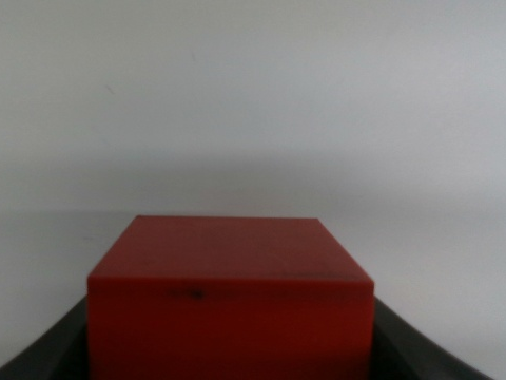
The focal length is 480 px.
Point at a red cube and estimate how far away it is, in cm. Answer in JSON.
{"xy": [230, 296], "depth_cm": 8.7}
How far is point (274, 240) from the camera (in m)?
0.12
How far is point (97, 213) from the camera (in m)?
0.18
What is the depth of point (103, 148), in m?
0.18
